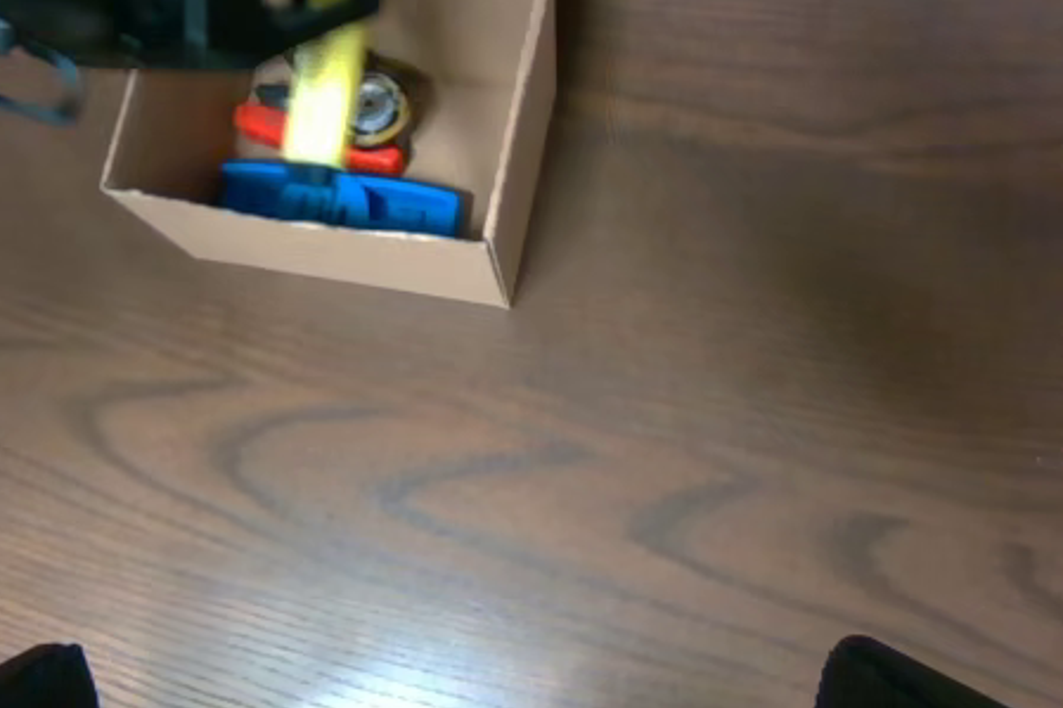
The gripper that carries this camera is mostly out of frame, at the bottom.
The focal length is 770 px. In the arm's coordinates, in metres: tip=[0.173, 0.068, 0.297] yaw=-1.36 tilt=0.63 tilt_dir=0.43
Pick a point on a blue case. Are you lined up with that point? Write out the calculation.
Blue case: at (273, 190)
Where the gripper would land if lowered vertically: (546, 591)
Offset right in the image ≈ -0.147 m
Offset up in the image ≈ 0.220 m
Image right, in the arm's axes = (cos(yaw), sin(yaw)) = (cos(-1.36), sin(-1.36)) = (0.209, -0.978)
Image up, in the arm's axes = (-sin(yaw), cos(yaw)) = (0.978, 0.209)
Move = offset right × image right + offset up × image up = -0.147 × (0.209, -0.978) + 0.220 × (0.978, 0.209) = (0.184, 0.190) m
Target = tip + move = (0.173, 0.068) + (0.184, 0.190) = (0.357, 0.258) m
Distance to move = √(0.184² + 0.190²) = 0.264 m
Lined up (within 0.02 m)? 0.264 ≥ 0.02, so no
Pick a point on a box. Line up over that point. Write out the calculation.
Box: at (472, 39)
Where the gripper would land if lowered vertically: (546, 591)
Offset right in the image ≈ -0.036 m
Offset up in the image ≈ 0.315 m
Image right, in the arm's axes = (cos(yaw), sin(yaw)) = (cos(-1.36), sin(-1.36)) = (0.209, -0.978)
Image up, in the arm's axes = (-sin(yaw), cos(yaw)) = (0.978, 0.209)
Move = offset right × image right + offset up × image up = -0.036 × (0.209, -0.978) + 0.315 × (0.978, 0.209) = (0.301, 0.101) m
Target = tip + move = (0.173, 0.068) + (0.301, 0.101) = (0.474, 0.169) m
Distance to move = √(0.301² + 0.101²) = 0.317 m
Lined up before moving (within 0.02 m)? 0.317 ≥ 0.02, so no
